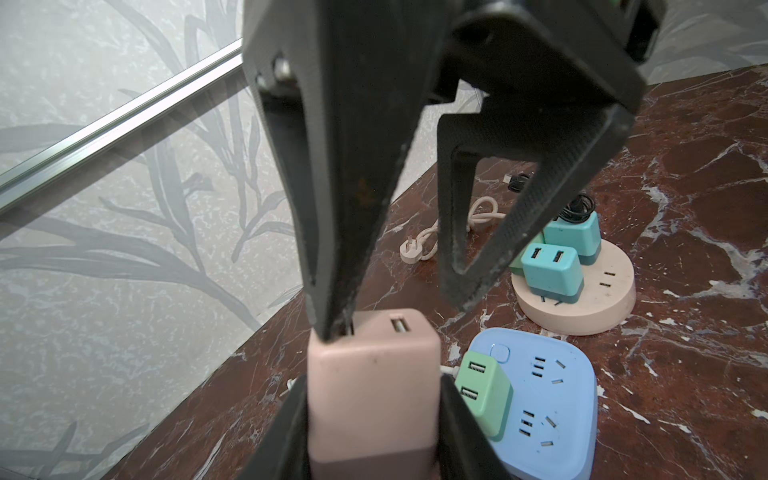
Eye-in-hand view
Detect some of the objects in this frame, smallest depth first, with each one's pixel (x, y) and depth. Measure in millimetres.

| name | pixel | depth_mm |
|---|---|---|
| blue power strip | [549, 433] | 188 |
| teal usb charger | [554, 272] | 229 |
| round beige power strip | [607, 298] | 231 |
| teal usb charger | [585, 237] | 243 |
| white power plug | [411, 251] | 428 |

